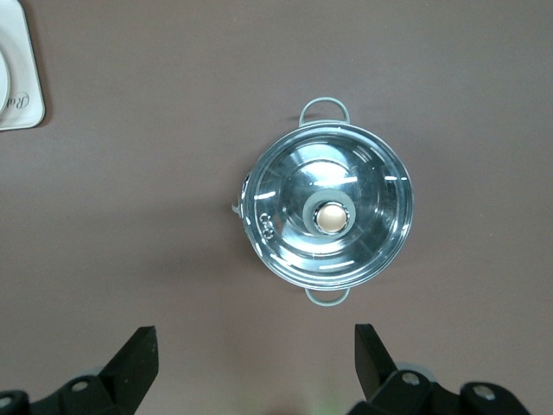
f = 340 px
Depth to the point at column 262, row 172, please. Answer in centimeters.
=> 54.2cm
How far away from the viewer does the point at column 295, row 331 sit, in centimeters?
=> 65.1cm
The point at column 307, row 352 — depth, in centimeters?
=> 65.6cm
